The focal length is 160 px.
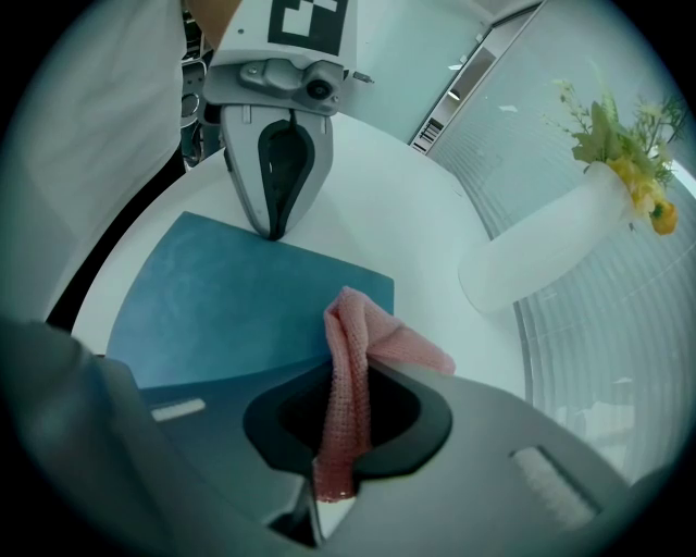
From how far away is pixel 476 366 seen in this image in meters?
0.154

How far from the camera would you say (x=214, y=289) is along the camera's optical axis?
9.7 centimetres

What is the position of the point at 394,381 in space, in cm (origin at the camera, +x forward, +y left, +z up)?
(7.3, -2.2, -5.5)

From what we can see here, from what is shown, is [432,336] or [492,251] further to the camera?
[492,251]

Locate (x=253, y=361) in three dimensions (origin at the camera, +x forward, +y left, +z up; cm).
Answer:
(8.7, 6.0, -5.6)

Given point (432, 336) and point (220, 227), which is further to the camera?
point (432, 336)

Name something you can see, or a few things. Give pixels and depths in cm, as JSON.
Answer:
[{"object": "notebook", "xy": [228, 309], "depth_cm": 9.5}, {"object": "cloth", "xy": [353, 358], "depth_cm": 9.6}]

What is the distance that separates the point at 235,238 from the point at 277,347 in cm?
9.5

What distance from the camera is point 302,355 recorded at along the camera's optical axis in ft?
0.327

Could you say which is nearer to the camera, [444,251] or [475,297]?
[475,297]

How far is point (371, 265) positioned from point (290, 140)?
5.31 inches

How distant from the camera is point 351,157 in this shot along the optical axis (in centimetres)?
27.9

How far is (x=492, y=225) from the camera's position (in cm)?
40.0

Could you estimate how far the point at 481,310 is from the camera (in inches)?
7.99

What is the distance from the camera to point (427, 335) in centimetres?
15.0

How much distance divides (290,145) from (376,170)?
0.734 feet

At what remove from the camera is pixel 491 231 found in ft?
1.306

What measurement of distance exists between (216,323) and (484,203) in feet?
2.325
